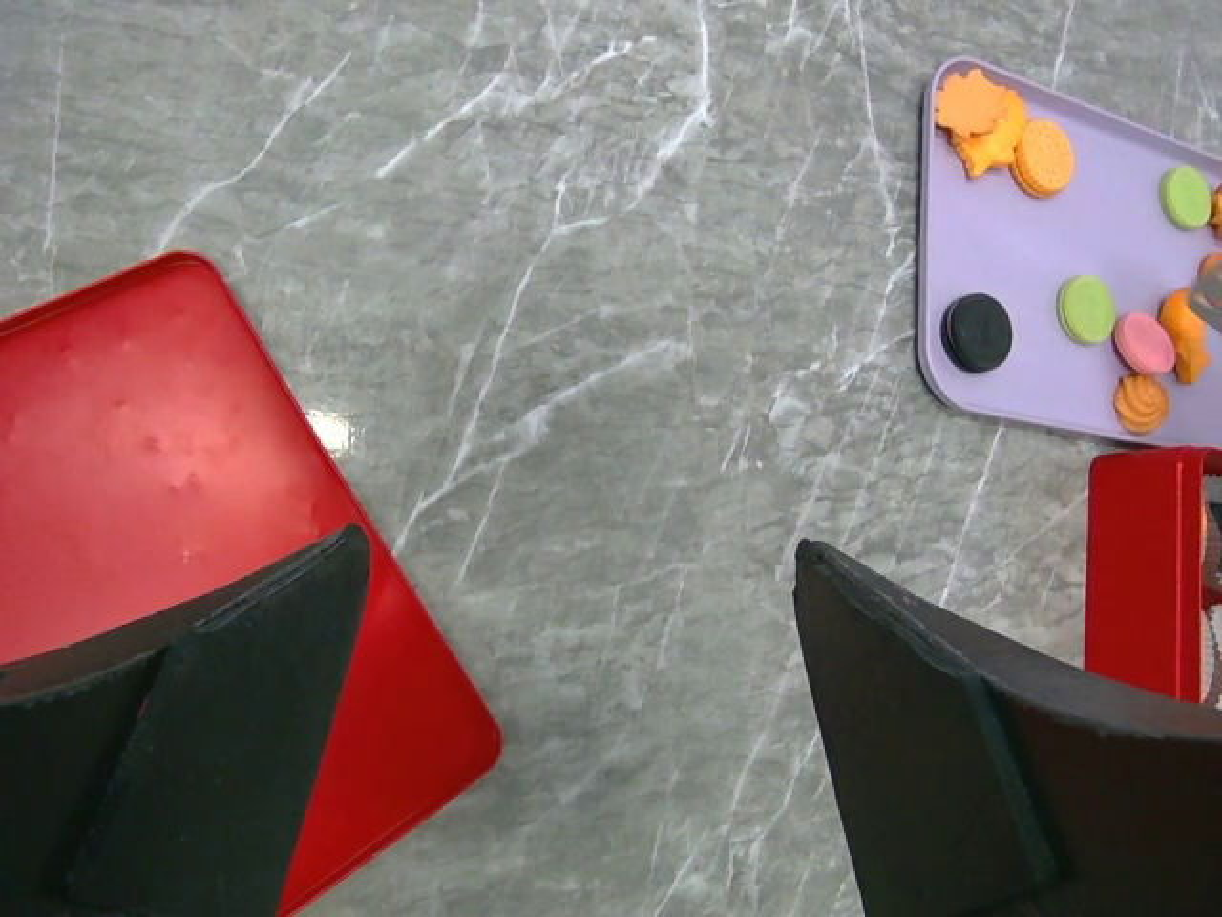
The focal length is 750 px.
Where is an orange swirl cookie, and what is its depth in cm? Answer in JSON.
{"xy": [1142, 402], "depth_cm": 47.8}
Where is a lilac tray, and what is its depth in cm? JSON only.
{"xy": [995, 239], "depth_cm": 46.0}
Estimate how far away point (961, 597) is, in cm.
42.8
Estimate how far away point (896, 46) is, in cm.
44.9
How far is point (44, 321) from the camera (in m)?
0.282
